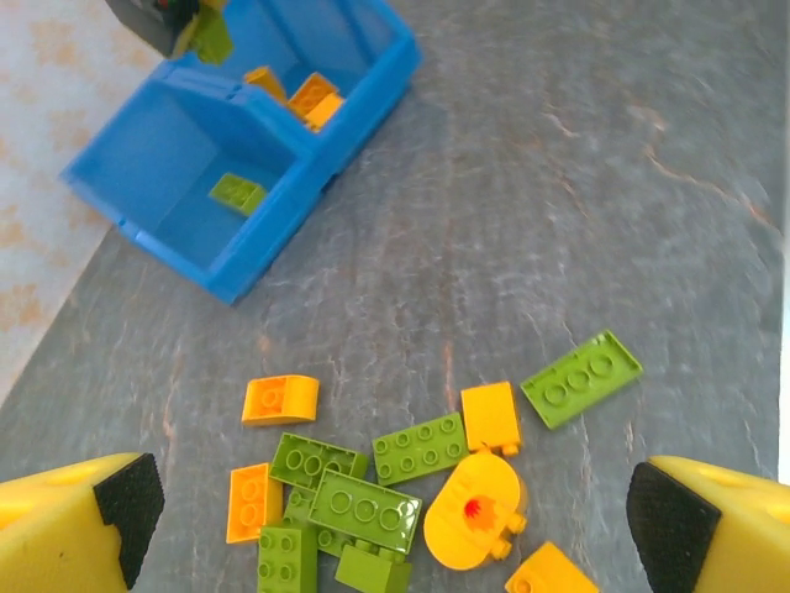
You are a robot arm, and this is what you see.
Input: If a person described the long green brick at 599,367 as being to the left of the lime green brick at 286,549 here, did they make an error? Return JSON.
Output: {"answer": "yes"}
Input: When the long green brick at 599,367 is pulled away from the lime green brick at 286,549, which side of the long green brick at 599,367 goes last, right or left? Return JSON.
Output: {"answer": "left"}
